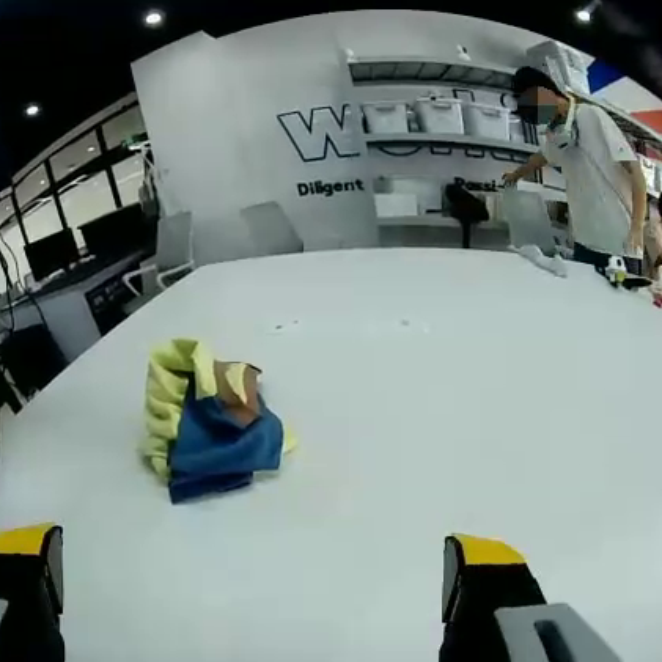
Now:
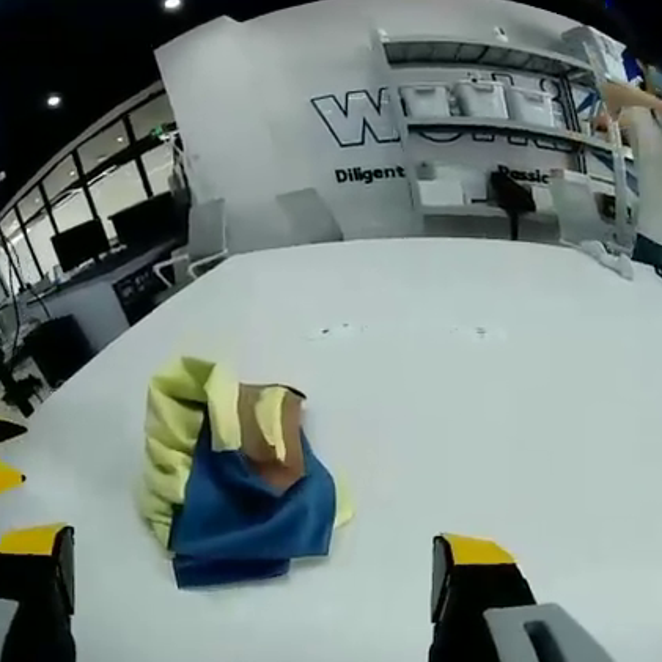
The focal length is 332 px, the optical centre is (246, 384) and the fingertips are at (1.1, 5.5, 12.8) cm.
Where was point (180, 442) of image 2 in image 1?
[173, 397]
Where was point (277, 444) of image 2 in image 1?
[241, 394]
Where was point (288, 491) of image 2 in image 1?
[249, 425]
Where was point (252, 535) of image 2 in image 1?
[226, 452]
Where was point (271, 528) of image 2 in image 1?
[238, 447]
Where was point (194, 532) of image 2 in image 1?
[186, 449]
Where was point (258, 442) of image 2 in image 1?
[228, 392]
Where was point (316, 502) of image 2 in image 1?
[269, 433]
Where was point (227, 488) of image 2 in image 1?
[207, 424]
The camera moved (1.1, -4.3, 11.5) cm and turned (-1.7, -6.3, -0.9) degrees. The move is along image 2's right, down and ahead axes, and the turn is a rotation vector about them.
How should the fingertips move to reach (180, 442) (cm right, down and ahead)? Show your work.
In image 1: (173, 397)
Lens distortion: small
With the camera's turn undone = (173, 397) rotated by (1.7, 6.3, 0.9) degrees = (210, 386)
Disparity in y = 386 - 442 = -56 px
Pixels from centre = 386 - 384 = 2 px
Depth = (focal length · move down - pixels from centre · move ahead) / disparity = (332 · (-4.3) - 2 · 11.5) / (-56) = (-1427.6 - 23) / (-56) = -1450.6 / (-56) = 25.9 cm
Right of the camera ≈ -5.3 cm
Down from the camera ≈ 4.6 cm
From the fingertips = (right, down, depth) - fingertips = (-5.3, 4.6, 25.9) - (1.1, 5.5, 12.8) = (-6.4, -0.9, 13.1) cm
Is that point where the fingertips would close? no
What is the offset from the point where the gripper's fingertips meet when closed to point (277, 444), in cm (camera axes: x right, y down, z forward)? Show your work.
In image 1: (241, 394)
Lens distortion: small
With the camera's turn undone = (241, 394) rotated by (1.7, 6.3, 0.9) degrees = (278, 384)
Disparity in y = 384 - 444 = -60 px
Pixels from centre = 384 - 384 = 0 px
Depth = (focal length · move down - pixels from centre · move ahead) / disparity = (332 · (-4.3) - 0 · 11.5) / (-60) = (-1427.6 - 0) / (-60) = -1427.6 / (-60) = 23.8 cm
Right of the camera = (x - centre x) · depth / focal length = (277 - 246) · 23.8 / 332 = 2.2 cm
Down from the camera = (y - centre y) · depth / focal length = (444 - 384) · 23.8 / 332 = 4.3 cm
From the fingertips = (right, down, depth) - fingertips = (2.2, 4.3, 23.8) - (1.1, 5.5, 12.8) = (1.1, -1.2, 11.0) cm
Is that point where the fingertips would close? no
